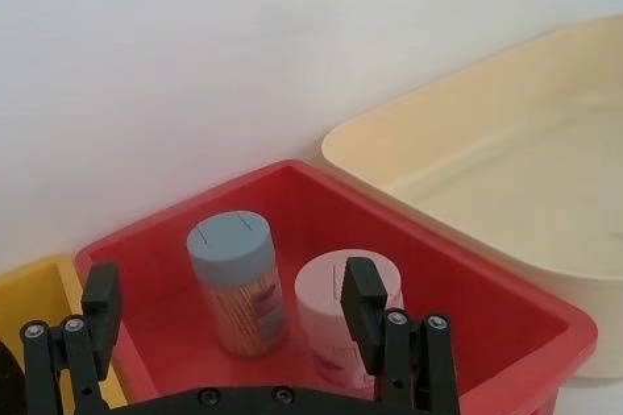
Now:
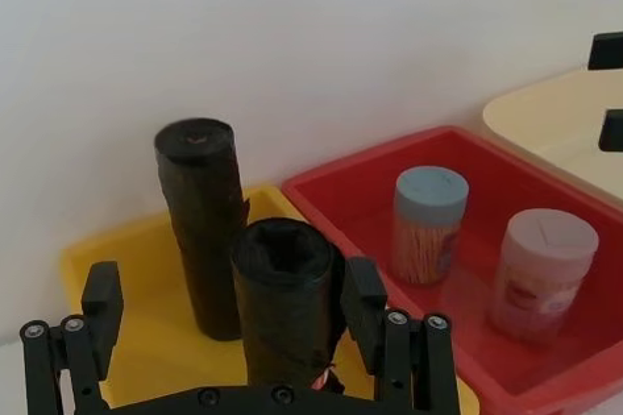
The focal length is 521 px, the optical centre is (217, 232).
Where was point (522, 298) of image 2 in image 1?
[330, 370]
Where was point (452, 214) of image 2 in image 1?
[254, 267]
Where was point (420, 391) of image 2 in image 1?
on the gripper
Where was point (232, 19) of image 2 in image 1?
out of view
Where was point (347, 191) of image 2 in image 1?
[169, 252]
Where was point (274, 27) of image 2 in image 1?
[9, 75]
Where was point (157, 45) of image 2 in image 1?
out of view
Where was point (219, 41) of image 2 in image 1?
out of view
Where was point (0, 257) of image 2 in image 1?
out of view
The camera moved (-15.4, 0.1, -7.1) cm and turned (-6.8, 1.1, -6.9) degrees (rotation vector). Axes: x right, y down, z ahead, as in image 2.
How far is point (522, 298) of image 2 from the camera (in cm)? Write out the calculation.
Match in image 1: (330, 370)
Lens distortion: small
Corrected for the turn = (330, 370) rotated by (6.8, -1.1, 6.9) degrees = (304, 317)
Shift in x = 304 − 522 = -218 px
Pixels from centre = 304 − 217 = 87 px
Depth = (focal length × move right − pixels from centre × move ahead) ÷ shift = (521 × (-15.4) − 87 × (-7.1)) ÷ (-218) = (-8023.4 − (-617.7)) ÷ (-218) = -7405.7 ÷ (-218) = 34.0 cm
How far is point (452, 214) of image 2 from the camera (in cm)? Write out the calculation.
Match in image 1: (254, 267)
Lens distortion: small
Corrected for the turn = (254, 267) rotated by (6.8, -1.1, 6.9) degrees = (243, 209)
Shift in x = 243 − 452 = -209 px
Pixels from centre = 243 − 217 = 26 px
Depth = (focal length × move right − pixels from centre × move ahead) ÷ shift = (521 × (-15.4) − 26 × (-7.1)) ÷ (-209) = (-8023.4 − (-184.6)) ÷ (-209) = -7838.8 ÷ (-209) = 37.5 cm
